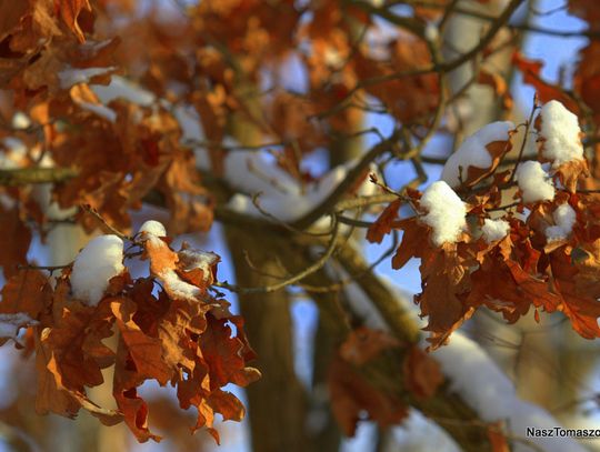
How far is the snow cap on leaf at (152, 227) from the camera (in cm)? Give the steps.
Edge pixels: (139, 229), (166, 235)
True size ~ 2.5 cm
Size in pixels = sqrt((166 - 139)**2 + (235 - 229)**2) = 28 px
Focal length ~ 4130 px
Distance = focal length * true size / size in pixels = 4130 * 2.5 / 28 = 368.8 cm
